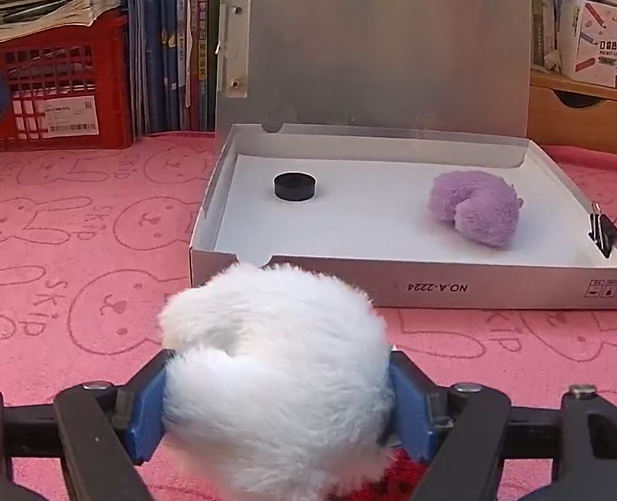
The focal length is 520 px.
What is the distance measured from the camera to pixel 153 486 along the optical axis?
20.2 centimetres

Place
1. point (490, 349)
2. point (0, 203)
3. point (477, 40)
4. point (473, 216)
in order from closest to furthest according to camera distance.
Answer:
point (490, 349), point (473, 216), point (0, 203), point (477, 40)

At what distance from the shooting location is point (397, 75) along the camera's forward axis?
49.0 cm

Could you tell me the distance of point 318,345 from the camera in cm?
13.6

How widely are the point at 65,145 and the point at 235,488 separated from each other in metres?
0.486

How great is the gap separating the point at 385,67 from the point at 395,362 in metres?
0.410

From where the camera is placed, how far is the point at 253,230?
1.226 ft

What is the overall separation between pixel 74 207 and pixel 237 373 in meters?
0.327

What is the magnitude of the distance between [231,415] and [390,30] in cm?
45.2

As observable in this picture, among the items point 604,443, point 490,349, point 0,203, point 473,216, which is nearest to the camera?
point 604,443

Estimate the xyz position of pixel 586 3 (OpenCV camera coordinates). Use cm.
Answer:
(31.0, -26.8, 46.9)

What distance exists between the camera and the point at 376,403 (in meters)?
0.128

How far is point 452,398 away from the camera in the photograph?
107 mm

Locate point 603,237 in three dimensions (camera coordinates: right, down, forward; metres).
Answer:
(0.219, -0.009, 0.344)

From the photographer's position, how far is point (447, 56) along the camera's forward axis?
0.482m

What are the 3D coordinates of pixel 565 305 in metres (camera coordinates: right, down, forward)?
(0.169, 0.037, 0.314)

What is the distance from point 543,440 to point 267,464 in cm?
6.3

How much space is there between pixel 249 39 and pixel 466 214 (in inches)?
10.54

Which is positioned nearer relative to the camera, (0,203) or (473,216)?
(473,216)

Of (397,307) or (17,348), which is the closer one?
(17,348)

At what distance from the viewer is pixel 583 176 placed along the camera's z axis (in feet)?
1.675

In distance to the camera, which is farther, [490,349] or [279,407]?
[490,349]

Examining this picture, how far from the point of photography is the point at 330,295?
154mm
